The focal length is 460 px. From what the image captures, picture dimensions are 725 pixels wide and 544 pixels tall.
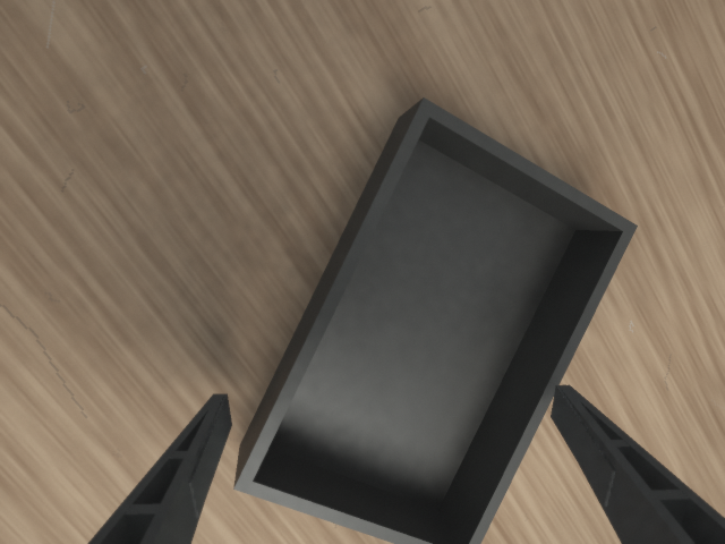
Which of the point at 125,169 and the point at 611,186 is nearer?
the point at 125,169

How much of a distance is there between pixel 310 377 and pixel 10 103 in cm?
12.9

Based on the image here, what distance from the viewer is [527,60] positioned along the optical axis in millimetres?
172

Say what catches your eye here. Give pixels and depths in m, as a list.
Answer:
- tray [432, 338]: 0.173 m

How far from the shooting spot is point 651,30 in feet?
0.593

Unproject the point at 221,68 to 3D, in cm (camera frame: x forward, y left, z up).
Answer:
(15.2, 4.7, 6.7)

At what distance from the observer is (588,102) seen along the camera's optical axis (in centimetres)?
17.9

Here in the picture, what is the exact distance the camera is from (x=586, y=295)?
0.521 ft

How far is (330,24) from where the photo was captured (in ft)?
0.515

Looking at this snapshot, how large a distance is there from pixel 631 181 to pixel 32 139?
217mm

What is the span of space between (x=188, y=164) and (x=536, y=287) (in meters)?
0.136

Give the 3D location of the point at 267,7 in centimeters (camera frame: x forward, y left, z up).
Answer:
(15.2, 3.1, 8.8)

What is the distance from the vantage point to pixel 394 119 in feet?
0.541

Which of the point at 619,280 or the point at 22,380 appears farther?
the point at 619,280

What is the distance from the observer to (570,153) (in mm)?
180

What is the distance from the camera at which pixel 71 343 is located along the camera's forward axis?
152mm

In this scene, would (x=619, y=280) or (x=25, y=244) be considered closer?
(x=25, y=244)

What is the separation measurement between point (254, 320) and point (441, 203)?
0.261 feet
